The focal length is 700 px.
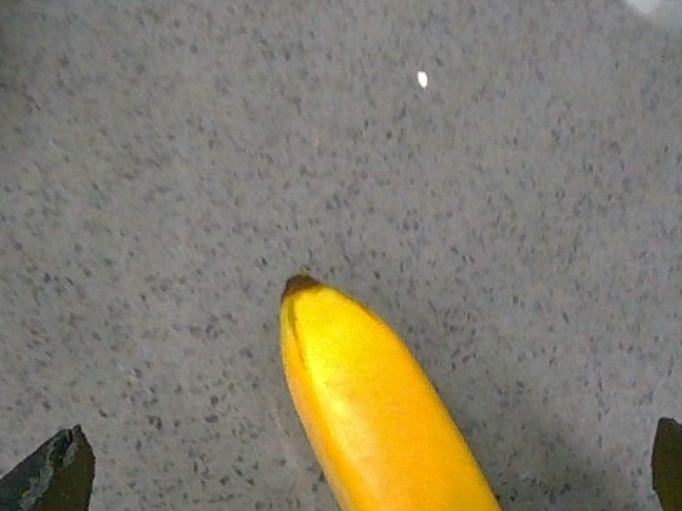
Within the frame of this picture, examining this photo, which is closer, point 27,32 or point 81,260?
point 81,260

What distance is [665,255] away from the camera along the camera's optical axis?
24.0cm

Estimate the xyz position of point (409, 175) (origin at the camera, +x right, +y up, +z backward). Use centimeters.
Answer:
(2.2, 2.6, -23.0)

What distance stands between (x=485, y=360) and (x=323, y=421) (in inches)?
2.61

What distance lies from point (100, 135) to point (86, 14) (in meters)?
0.048

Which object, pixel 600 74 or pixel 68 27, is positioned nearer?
pixel 68 27

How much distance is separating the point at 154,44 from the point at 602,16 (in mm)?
174

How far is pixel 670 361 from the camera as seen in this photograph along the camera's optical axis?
0.224 meters

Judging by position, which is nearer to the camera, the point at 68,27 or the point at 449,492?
the point at 449,492

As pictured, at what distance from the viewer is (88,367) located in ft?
0.595

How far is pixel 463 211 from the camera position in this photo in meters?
0.229

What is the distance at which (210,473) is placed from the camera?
177 mm

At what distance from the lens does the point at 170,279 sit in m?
0.196

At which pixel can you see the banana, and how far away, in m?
[409, 489], 0.154 m

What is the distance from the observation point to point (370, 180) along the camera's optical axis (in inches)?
8.88

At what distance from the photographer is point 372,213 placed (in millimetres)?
220

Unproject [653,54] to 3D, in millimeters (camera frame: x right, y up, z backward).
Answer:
(121, 78, -280)

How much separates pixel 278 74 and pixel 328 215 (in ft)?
0.181
